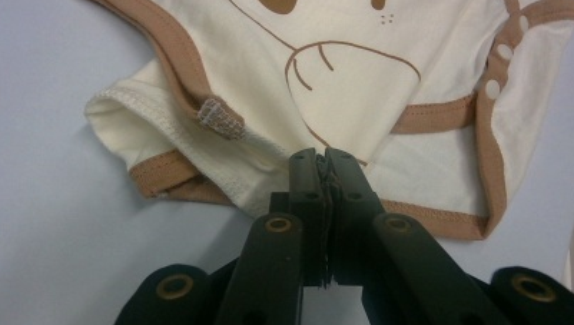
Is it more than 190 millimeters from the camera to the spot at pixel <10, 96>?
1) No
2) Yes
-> 1
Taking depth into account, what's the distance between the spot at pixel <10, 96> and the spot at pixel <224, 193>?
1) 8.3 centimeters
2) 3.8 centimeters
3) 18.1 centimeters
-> 1
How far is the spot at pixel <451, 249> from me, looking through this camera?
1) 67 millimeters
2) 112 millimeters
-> 2
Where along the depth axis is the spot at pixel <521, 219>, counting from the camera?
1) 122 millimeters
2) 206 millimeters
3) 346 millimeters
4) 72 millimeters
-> 1
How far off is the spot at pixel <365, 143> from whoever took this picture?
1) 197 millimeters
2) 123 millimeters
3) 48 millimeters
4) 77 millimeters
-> 2
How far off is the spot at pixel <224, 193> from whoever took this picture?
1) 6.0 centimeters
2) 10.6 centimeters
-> 2
